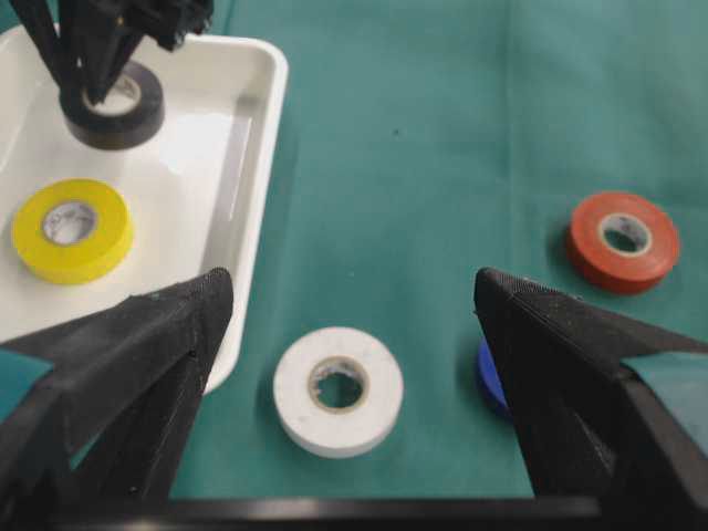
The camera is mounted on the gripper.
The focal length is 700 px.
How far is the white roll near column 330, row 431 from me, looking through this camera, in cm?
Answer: approx. 40.0 cm
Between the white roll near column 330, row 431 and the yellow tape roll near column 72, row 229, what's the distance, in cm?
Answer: approx. 22.5 cm
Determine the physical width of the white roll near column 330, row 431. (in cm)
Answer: approx. 7.6 cm
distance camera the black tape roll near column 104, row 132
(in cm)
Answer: approx. 45.8 cm
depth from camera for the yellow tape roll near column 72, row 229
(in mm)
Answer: approx. 475 mm
